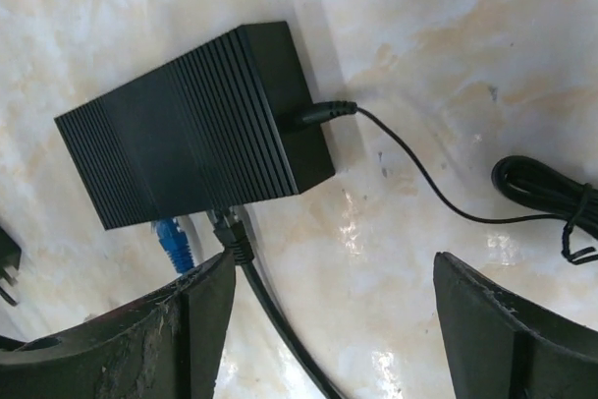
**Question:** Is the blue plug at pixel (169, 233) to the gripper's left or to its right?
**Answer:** Left, as far as I can tell.

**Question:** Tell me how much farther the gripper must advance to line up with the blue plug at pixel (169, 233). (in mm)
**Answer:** Something like 51 mm.

